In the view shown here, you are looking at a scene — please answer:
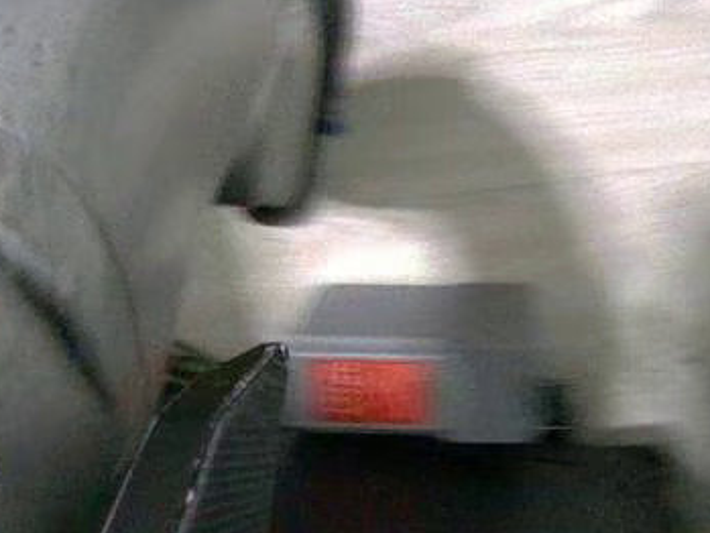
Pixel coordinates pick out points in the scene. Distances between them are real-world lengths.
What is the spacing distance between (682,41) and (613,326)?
0.738 feet

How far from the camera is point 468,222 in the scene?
619 mm

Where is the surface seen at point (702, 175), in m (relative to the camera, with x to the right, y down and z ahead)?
(0.260, -0.068, 0.586)

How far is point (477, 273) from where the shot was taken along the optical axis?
63.4cm

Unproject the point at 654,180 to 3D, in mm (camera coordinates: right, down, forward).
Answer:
(224, -65, 592)

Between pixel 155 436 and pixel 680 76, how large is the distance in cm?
55.9

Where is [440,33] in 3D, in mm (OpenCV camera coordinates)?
(61, -163, 572)

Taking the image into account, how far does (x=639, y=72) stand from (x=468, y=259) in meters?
0.188

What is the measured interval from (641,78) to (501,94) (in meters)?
0.101

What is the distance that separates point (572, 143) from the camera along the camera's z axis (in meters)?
0.591

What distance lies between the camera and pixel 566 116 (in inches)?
23.06

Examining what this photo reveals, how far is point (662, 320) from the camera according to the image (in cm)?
63.4

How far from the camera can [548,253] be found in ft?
2.037

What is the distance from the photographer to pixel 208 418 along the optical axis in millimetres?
87

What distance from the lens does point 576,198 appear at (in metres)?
0.605

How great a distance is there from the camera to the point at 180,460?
0.268ft
